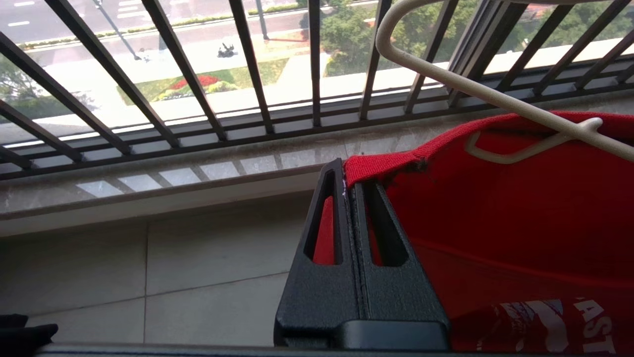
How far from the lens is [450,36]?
0.752 metres

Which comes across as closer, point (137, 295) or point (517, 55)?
point (517, 55)

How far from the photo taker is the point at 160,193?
0.926 metres

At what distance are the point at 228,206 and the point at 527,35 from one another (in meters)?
1.021

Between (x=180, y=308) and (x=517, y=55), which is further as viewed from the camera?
(x=180, y=308)

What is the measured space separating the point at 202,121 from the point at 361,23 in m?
0.496

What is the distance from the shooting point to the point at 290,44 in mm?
690

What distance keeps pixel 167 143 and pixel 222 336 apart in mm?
629

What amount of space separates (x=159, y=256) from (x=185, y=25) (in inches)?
32.40

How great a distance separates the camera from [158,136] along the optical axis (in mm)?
890

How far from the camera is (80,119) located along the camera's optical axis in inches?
31.70

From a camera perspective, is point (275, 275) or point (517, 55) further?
point (275, 275)

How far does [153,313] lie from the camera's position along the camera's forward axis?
105.9 centimetres

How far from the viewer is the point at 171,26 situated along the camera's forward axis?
0.602 m

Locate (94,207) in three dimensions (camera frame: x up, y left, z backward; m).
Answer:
(-0.080, 0.674, -0.971)

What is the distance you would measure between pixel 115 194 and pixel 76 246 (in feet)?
1.406

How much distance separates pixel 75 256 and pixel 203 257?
18.14 inches

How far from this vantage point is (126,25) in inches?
23.20

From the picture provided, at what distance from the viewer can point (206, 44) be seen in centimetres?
65.5

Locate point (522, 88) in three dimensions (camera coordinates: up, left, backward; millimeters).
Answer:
(257, -575, -885)

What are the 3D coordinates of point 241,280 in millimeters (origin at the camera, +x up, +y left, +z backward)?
(-338, 252, -1086)
